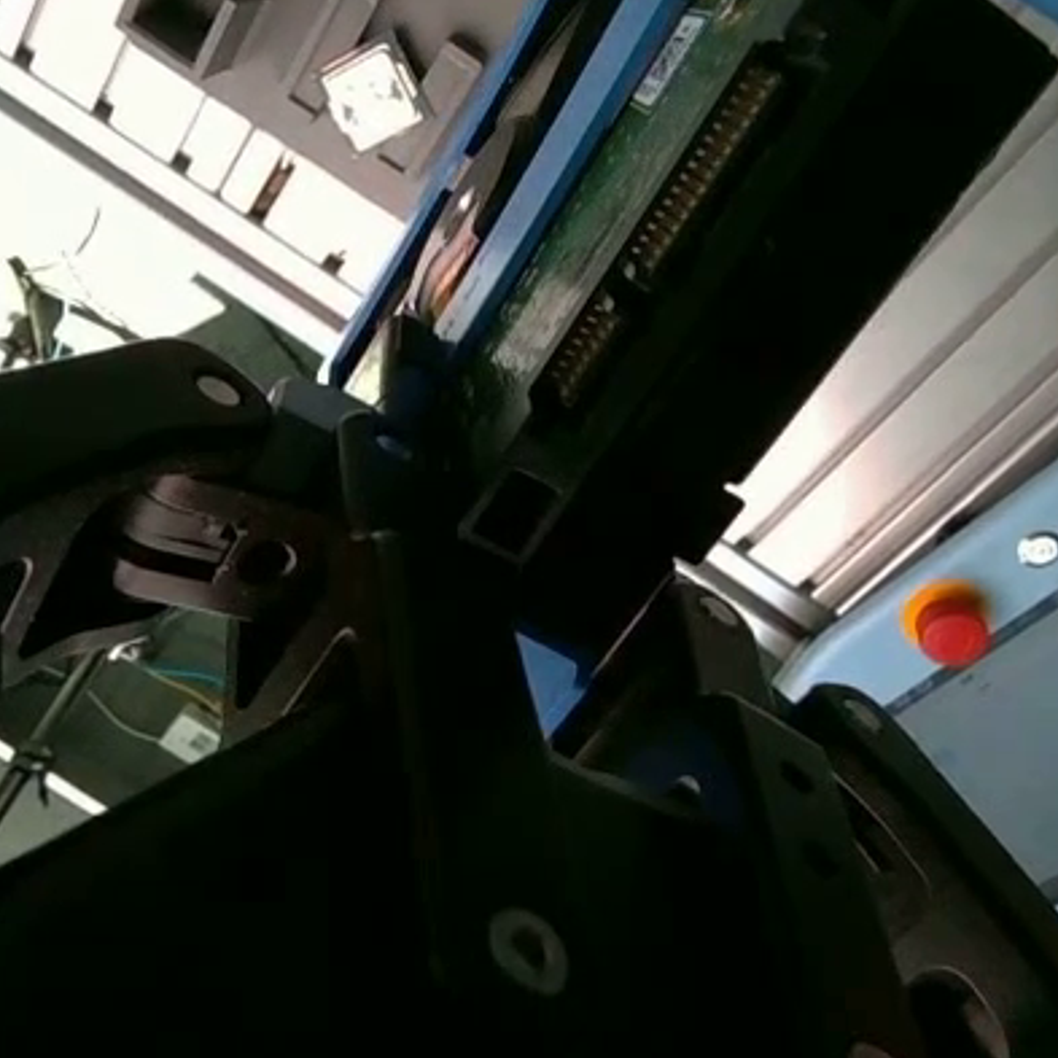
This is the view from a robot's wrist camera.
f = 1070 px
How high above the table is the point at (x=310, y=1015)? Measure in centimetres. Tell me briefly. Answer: Its height is 42.1 centimeters.
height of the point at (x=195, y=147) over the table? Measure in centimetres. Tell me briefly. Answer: It's 0.0 centimeters up.
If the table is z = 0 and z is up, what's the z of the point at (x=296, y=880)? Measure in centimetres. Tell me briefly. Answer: It's 41.2 centimeters up.
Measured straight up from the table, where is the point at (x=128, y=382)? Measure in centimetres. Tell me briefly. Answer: Its height is 36.8 centimeters.
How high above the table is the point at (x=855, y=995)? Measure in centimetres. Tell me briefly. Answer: It's 40.7 centimeters up.
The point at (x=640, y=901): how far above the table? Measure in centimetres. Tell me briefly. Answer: It's 40.3 centimeters up.
